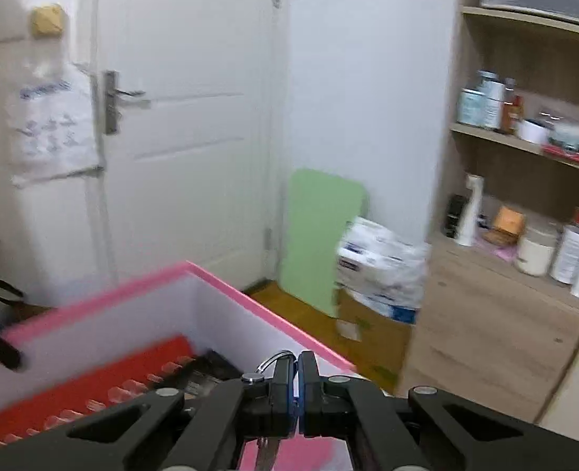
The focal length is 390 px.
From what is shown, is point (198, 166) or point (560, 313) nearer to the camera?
point (560, 313)

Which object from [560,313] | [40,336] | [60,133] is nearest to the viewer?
[40,336]

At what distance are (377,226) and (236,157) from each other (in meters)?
0.626

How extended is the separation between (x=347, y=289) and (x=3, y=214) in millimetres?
1197

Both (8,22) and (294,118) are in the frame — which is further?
(294,118)

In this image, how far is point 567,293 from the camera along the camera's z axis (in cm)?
79.3

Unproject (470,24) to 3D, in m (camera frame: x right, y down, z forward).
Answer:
(0.448, -0.544, 0.815)

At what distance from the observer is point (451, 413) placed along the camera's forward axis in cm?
7.6

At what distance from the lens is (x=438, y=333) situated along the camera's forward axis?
1045 mm

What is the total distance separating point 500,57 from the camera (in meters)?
0.942

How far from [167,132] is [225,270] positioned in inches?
26.43

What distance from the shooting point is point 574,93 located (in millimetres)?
826

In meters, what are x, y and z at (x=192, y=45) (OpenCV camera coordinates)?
(-0.335, -0.672, 1.239)

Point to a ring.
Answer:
(274,359)

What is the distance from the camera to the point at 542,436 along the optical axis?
57mm

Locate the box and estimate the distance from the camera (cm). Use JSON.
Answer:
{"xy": [126, 310], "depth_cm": 34.5}

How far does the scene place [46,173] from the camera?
3.339ft

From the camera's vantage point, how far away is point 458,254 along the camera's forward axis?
3.169ft

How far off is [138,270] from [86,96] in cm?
64.8

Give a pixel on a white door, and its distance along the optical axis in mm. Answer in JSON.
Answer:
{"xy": [189, 94], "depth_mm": 1304}
